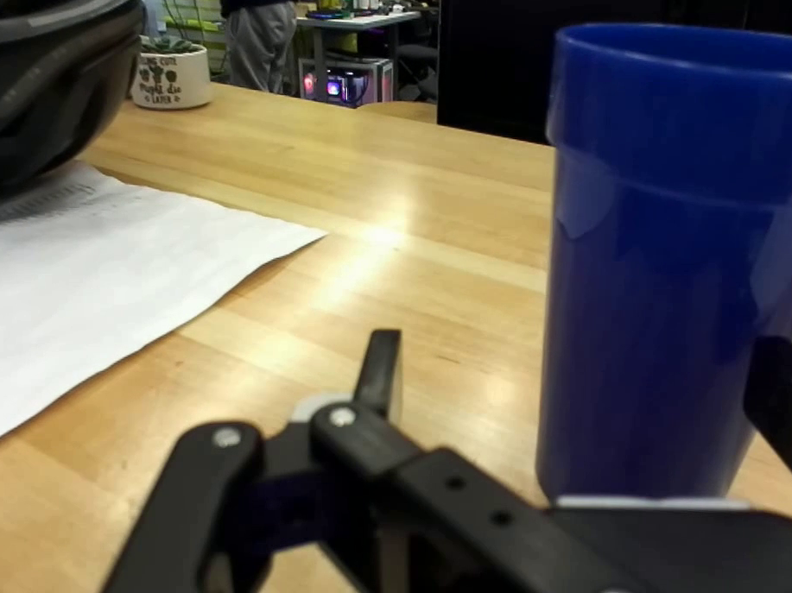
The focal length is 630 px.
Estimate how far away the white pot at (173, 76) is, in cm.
65.3
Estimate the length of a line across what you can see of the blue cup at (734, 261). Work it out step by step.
Physical size: about 13.7 cm
Edges: (728, 486), (742, 31)
Size in the image = sqrt((742 - 728)^2 + (486 - 31)^2) = 455 px
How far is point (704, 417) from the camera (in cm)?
17.3
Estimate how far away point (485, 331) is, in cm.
31.7
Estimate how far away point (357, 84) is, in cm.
436.4
